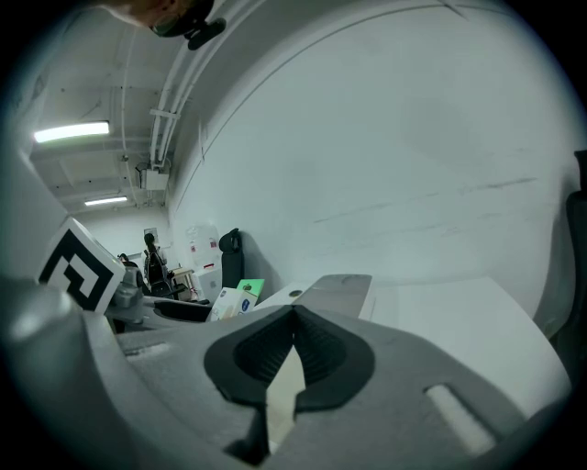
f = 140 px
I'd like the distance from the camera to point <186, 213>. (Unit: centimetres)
200.9 centimetres.

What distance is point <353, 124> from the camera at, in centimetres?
It's about 46.2 centimetres away.

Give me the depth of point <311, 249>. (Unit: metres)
Around 0.681 metres.

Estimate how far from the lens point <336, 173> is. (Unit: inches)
About 21.6 inches.

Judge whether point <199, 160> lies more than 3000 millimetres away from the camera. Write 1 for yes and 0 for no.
0

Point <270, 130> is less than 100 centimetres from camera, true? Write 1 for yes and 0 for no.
1

